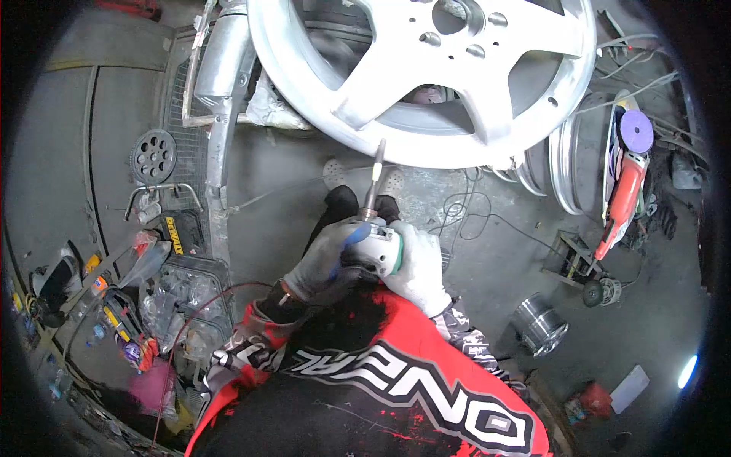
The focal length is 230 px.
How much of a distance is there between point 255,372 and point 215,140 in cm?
40.2

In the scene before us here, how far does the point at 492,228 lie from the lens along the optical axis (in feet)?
4.06

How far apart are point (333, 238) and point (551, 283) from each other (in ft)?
6.62

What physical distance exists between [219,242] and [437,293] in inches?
51.70

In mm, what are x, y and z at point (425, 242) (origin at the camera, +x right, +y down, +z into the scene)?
(110, 15, 383)

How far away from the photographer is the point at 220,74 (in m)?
0.27

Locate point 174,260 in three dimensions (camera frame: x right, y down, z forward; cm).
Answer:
(-120.1, 17.4, 115.0)

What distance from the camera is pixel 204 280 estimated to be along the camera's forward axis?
1110 millimetres

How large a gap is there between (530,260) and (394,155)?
5.210 feet

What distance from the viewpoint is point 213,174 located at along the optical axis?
37.0 centimetres

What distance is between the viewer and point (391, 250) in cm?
34.7

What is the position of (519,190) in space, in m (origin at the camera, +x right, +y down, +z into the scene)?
(1.035, -0.279, 1.235)

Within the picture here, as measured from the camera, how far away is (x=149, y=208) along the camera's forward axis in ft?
3.15

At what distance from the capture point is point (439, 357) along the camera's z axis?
0.771ft

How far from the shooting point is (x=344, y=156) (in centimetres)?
105.1

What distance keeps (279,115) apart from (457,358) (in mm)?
469

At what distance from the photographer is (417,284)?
0.36 meters
